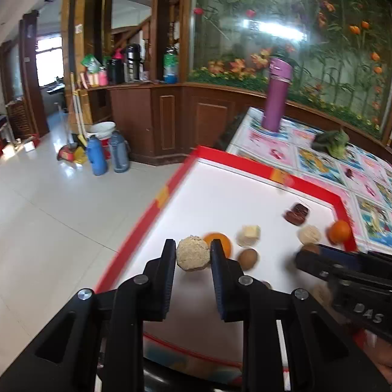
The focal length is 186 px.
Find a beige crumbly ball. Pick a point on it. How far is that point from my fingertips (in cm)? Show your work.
Where the fingertips would meet: pixel (190, 247), depth ≈ 13.1 cm
Beige crumbly ball: pixel (192, 257), depth ≈ 11.2 cm
Forward = object depth - fingertip depth = 11.2 - 13.1 = -1.9 cm
Right of the fingertips ≈ 0.1 cm
Down from the fingertips ≈ 0.2 cm
Straight-line distance = √(forward² + right² + down²) = √((-1.9)² + 0.1² + 0.2²) = 1.9 cm
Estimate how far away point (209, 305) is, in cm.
14.3
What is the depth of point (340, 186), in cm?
30.9
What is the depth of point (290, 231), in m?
0.211
